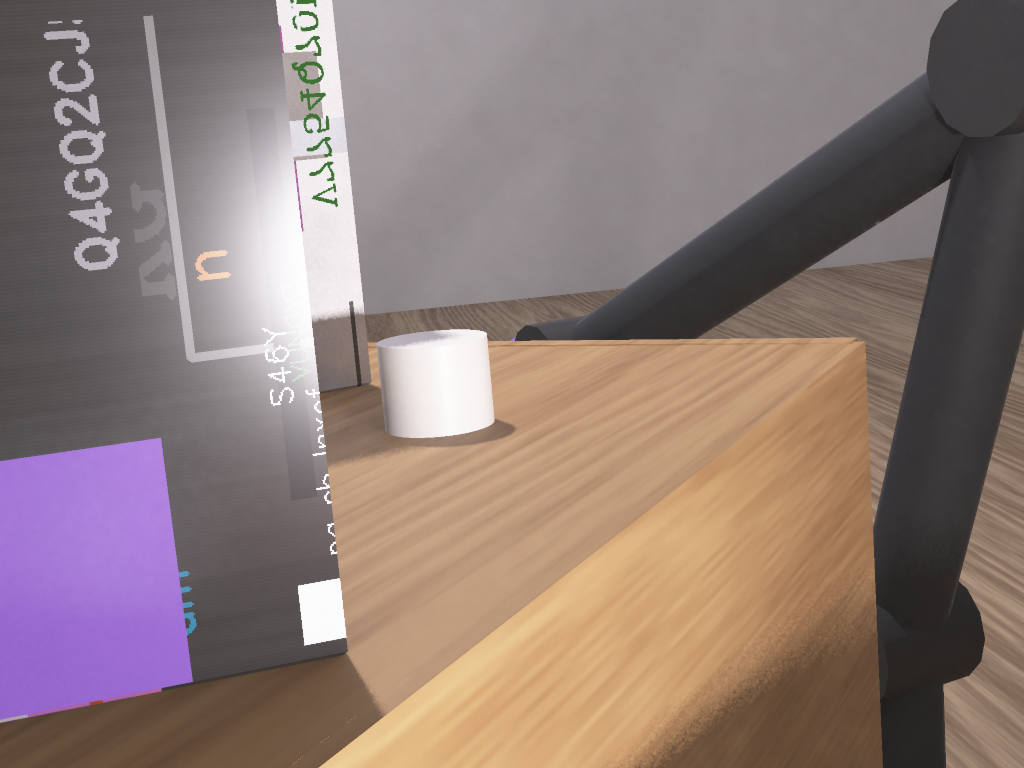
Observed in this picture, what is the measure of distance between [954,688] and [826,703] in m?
0.600

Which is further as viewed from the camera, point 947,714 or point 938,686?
point 947,714

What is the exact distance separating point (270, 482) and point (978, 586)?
1.040m

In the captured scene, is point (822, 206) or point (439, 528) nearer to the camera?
point (439, 528)

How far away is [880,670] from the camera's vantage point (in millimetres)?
707

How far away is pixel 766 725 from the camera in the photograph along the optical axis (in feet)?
1.197

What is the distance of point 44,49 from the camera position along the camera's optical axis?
0.198 m

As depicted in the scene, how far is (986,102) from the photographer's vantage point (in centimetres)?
59.2

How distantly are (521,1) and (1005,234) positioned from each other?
2616 millimetres

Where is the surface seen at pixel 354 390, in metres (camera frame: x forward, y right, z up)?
(0.452, -0.049, -0.002)

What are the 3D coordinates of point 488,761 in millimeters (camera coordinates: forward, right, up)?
(228, -4, -59)

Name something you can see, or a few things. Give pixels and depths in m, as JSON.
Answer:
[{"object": "cylinder", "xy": [435, 383], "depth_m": 0.372}]

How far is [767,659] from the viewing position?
36.5 centimetres

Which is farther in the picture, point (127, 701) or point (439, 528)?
point (439, 528)

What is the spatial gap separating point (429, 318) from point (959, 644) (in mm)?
2357

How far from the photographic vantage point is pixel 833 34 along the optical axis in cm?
322.4

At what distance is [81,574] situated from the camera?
0.209m

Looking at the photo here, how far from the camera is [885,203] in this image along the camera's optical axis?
26.20 inches
